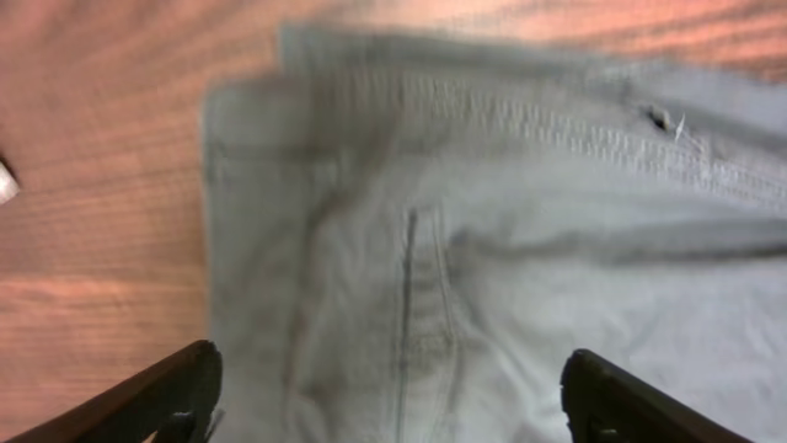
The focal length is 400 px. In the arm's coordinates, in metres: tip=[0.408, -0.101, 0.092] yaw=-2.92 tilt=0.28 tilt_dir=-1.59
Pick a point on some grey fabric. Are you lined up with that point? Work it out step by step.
Grey fabric: at (469, 223)
Going straight down, the gripper lands at: (378, 255)
Gap right in the image: about 0.043 m
Gap up in the image: about 0.015 m
Image right, in the arm's axes = (cos(yaw), sin(yaw)) = (cos(-2.92), sin(-2.92)) = (-0.976, -0.220)
Image up, in the arm's axes = (-sin(yaw), cos(yaw)) = (0.220, -0.976)
Move = gap right * image right + gap up * image up = 0.043 * (-0.976, -0.220) + 0.015 * (0.220, -0.976) = (-0.039, -0.024) m
Goal = tip + move = (0.408, -0.101) + (-0.039, -0.024) = (0.369, -0.125) m
Distance to move = sqrt((-0.039)^2 + (-0.024)^2) = 0.046 m
Lined up (within 0.02 m)? 0.046 >= 0.02, so no
